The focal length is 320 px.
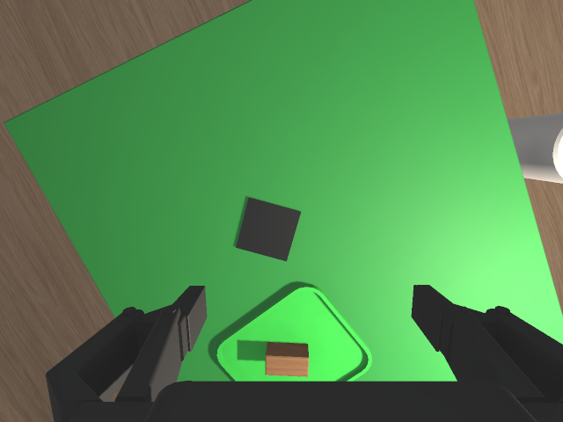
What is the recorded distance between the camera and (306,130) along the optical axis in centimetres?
40.2

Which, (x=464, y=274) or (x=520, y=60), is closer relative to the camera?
(x=464, y=274)

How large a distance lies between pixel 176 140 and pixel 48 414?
173.2 cm

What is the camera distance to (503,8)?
1066mm

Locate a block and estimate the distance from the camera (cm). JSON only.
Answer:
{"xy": [287, 359], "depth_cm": 42.9}

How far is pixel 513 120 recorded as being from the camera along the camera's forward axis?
483 mm

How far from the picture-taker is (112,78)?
1.304 ft

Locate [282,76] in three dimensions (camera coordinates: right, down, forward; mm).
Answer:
(2, -164, 390)

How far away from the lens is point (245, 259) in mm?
440

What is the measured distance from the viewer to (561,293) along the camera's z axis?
4.138 feet

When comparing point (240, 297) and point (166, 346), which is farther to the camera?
point (240, 297)

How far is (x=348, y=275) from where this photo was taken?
44.0 centimetres

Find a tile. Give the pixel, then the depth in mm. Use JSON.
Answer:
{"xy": [267, 229], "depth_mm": 427}

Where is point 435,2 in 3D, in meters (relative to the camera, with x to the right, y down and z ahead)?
(0.176, -0.239, 0.368)

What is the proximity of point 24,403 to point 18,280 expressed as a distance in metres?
0.603

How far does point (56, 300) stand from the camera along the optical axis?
134.3cm

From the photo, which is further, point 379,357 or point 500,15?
point 500,15

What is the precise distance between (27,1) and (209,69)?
3.949 feet

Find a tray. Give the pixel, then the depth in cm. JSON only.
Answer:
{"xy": [300, 326], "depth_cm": 45.4}

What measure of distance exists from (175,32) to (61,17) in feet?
1.321
